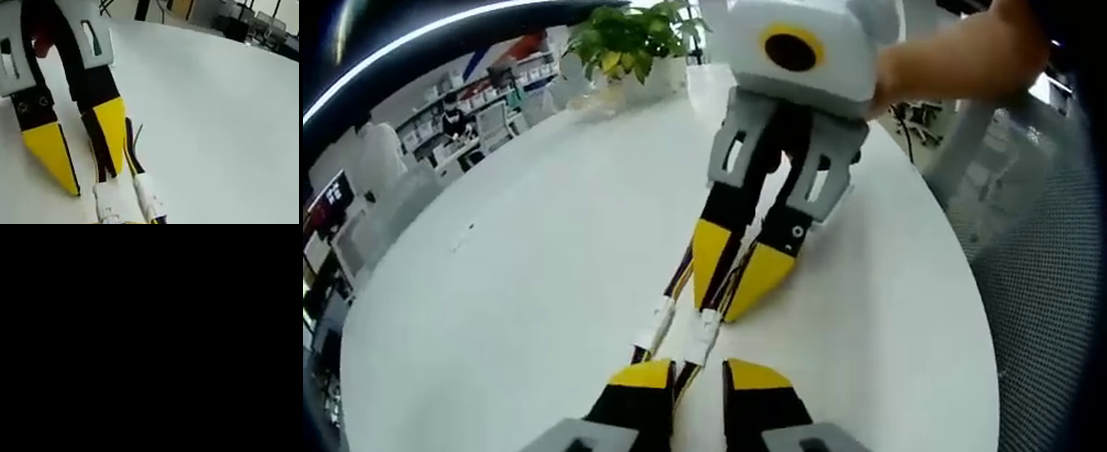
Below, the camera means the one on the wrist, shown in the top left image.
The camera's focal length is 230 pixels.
**Give me the range from the camera to the white connector located at column 109, row 205. I need it in centimetres. No need to be exact. Return JSON.**
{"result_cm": 13}

**Please verify whether the lens is less than 54 centimeters from pixel column 181, row 82. Return JSON.**
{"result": true}

**Roughly how much farther back than pixel column 219, row 201 is pixel column 131, row 31? I need it in centimetres. No need to be exact. Return JSON.**
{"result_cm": 29}

**Is pixel column 235, row 164 located more distant from the camera compared to pixel column 169, row 180? Return JSON.**
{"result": true}

**If I'm looking through this camera, how far away is pixel column 145, row 161? I need it in centimetres. No need to be exact. Return JSON.**
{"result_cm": 18}

**Depth to pixel column 146, row 179, please. I need it in centimetres. No need to be exact. Return JSON.**
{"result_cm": 16}

**Q: distance between pixel column 131, row 31 and the white connector located at column 109, row 205? I need it in centimetres. No need to be exact. Return JSON.**
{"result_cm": 39}

